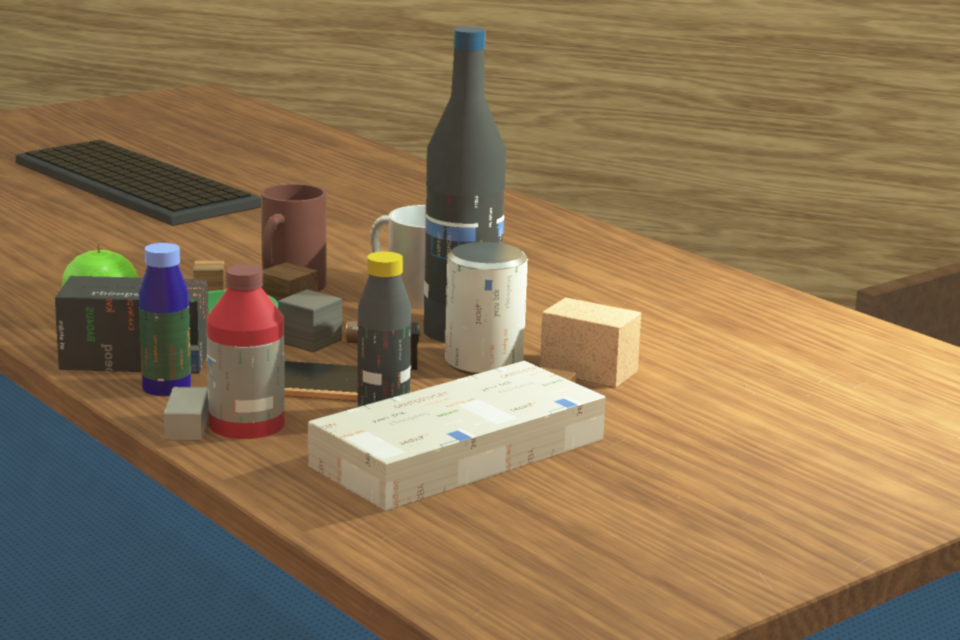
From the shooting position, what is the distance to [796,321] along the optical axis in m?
1.837

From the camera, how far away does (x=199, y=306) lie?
164.3 centimetres

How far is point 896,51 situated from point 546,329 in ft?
8.238

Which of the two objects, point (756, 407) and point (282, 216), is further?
point (282, 216)

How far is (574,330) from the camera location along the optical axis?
5.424ft

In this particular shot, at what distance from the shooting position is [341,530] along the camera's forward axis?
1359mm

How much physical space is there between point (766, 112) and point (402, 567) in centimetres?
294.7

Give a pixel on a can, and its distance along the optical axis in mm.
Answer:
[485, 306], 1642 mm

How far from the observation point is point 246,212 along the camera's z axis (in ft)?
7.067

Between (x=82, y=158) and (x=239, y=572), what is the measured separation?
3.858ft

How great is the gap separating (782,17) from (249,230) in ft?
7.284

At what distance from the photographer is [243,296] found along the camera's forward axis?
1491 millimetres

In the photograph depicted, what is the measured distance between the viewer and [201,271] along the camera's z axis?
1847 mm

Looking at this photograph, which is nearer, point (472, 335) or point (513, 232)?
point (472, 335)

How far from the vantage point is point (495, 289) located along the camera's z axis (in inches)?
64.45

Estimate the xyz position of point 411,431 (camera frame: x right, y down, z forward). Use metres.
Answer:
(-0.055, 0.089, 1.438)

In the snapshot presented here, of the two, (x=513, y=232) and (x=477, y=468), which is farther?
(x=513, y=232)

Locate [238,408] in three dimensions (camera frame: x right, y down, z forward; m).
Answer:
(-0.203, 0.074, 1.506)
